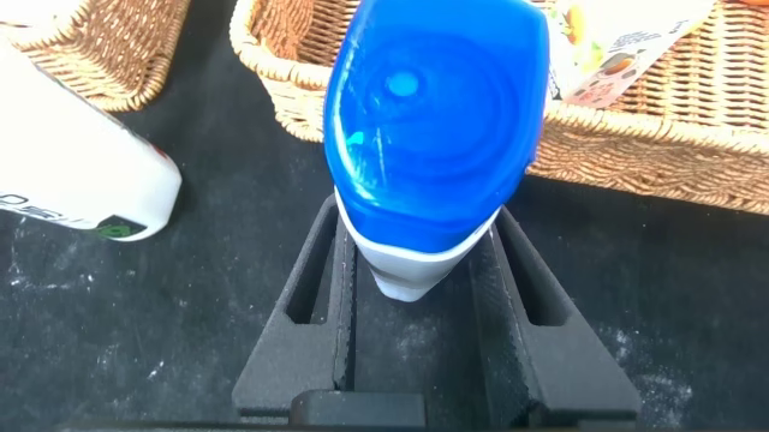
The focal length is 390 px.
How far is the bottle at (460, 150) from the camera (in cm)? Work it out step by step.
True size ≈ 3.1 cm
Opposite edges: (325, 150), (535, 150)
Apparent size = 535 − 325 = 210 px
Distance from the camera = focal length × true size / apparent size = 390 × 3.1 / 210 = 5.8 cm
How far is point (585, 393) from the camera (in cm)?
6.7
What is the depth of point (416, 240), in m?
0.068
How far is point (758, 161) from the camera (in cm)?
16.0
